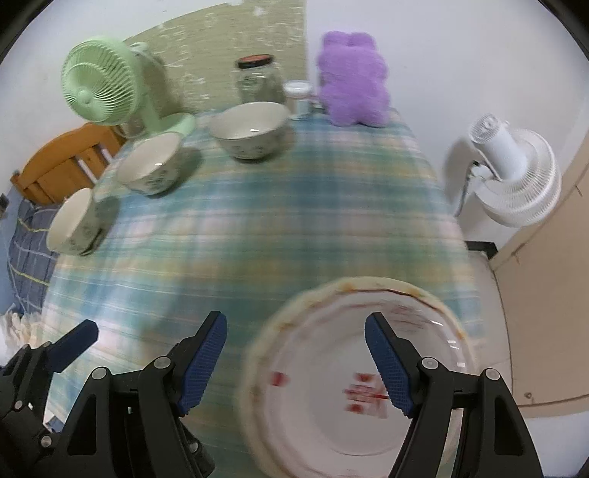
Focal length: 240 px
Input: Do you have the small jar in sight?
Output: yes
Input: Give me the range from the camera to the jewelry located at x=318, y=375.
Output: can't see any jewelry
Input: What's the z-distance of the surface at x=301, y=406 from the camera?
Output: about 15.2 centimeters
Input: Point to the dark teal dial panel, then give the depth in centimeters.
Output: no dark teal dial panel visible
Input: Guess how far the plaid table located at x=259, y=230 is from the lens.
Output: about 28.7 centimeters
